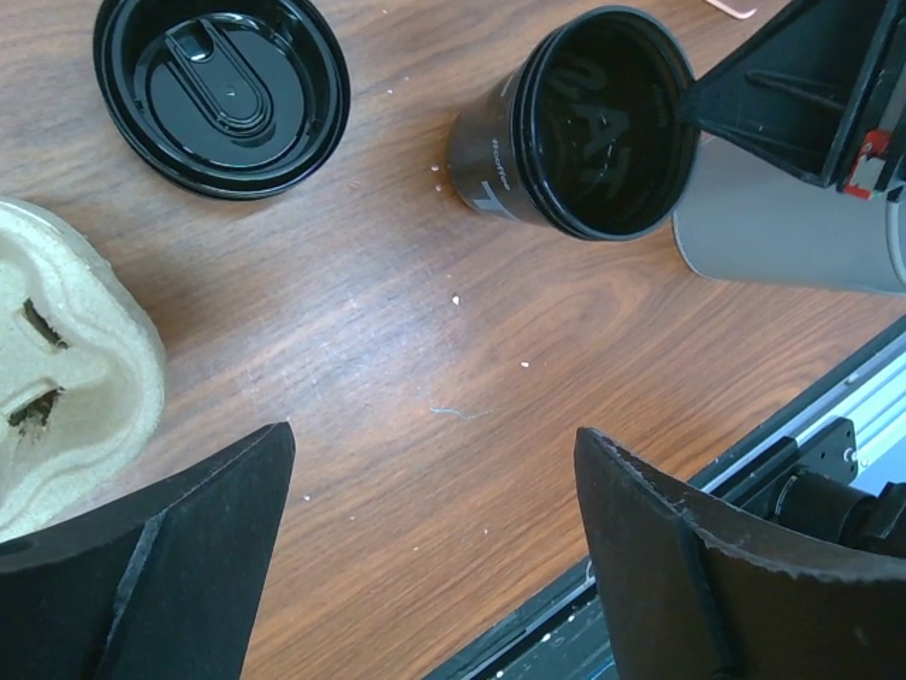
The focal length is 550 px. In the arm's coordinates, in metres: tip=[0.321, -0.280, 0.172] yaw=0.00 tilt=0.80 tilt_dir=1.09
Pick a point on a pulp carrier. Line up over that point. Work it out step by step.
Pulp carrier: at (64, 354)
Where the gripper would land: (312, 349)
Error right in the picture ≈ -0.102 m
Error up in the picture ≈ 0.009 m
Picture right, in the arm's axes = (cos(yaw), sin(yaw)) = (cos(0.00), sin(0.00)) = (1.000, 0.000)
Picture up, in the arm's axes = (-sin(yaw), cos(yaw)) = (0.000, 1.000)
Move = error right × picture right + error up × picture up = -0.102 × (1.000, 0.000) + 0.009 × (0.000, 1.000) = (-0.102, 0.009) m
New position = tip + move = (0.321, -0.280) + (-0.102, 0.009) = (0.219, -0.271) m
Distance to move = √((-0.102)² + 0.009²) = 0.102 m
Already lined up (within 0.02 m)? 0.102 ≥ 0.02, so no
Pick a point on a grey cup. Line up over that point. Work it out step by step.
Grey cup: at (794, 227)
Where the gripper would land: (312, 349)
Error right in the picture ≈ 0.258 m
Error up in the picture ≈ 0.067 m
Picture right, in the arm's axes = (cos(yaw), sin(yaw)) = (cos(0.00), sin(0.00)) = (1.000, 0.000)
Picture up, in the arm's axes = (-sin(yaw), cos(yaw)) = (0.000, 1.000)
Move = error right × picture right + error up × picture up = 0.258 × (1.000, 0.000) + 0.067 × (0.000, 1.000) = (0.258, 0.067) m
New position = tip + move = (0.321, -0.280) + (0.258, 0.067) = (0.579, -0.213) m
Distance to move = √(0.258² + 0.067²) = 0.267 m
Already lined up (within 0.02 m)? 0.267 ≥ 0.02, so no
